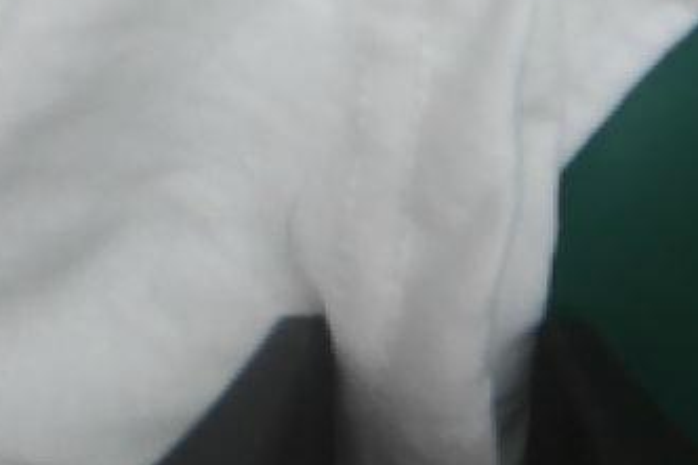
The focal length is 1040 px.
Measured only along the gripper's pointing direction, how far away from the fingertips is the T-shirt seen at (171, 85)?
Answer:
Roughly 1.5 cm ahead of the tips.
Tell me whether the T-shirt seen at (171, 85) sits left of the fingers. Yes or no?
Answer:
yes
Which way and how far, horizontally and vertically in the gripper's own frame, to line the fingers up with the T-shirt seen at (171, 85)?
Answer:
Move the gripper 3.1 cm to the left and 3.3 cm up.
